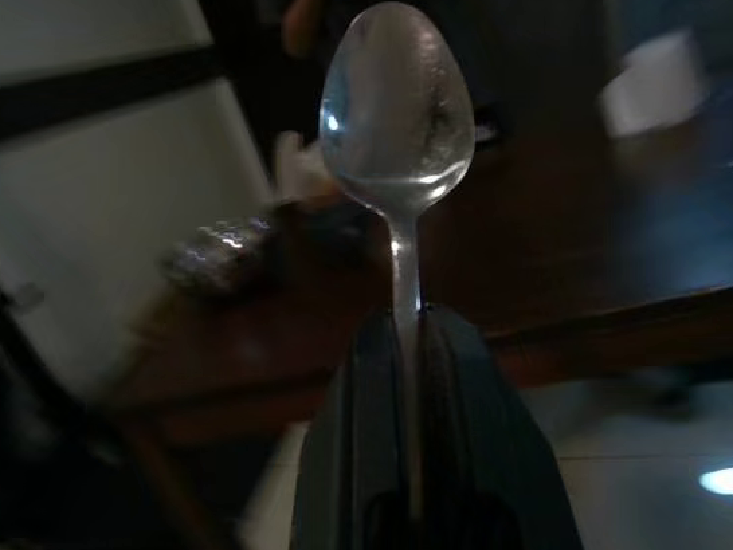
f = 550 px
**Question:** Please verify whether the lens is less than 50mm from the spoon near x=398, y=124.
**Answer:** nope

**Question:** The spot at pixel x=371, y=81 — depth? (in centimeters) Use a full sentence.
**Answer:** The spot at pixel x=371, y=81 has a depth from the camera of 12.7cm.

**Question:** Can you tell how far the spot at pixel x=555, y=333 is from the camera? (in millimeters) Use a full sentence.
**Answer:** From the lens, the spot at pixel x=555, y=333 is about 399mm away.

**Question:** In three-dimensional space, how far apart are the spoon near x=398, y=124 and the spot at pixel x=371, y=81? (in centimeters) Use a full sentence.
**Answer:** The 3D distance between the spoon near x=398, y=124 and the spot at pixel x=371, y=81 comes to 1.2cm.

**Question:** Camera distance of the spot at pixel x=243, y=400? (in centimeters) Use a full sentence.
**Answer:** The spot at pixel x=243, y=400 lies at roughly 46.1cm from the camera.

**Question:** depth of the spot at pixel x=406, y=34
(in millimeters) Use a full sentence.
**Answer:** From where the picture was taken, the spot at pixel x=406, y=34 is about 129mm away.

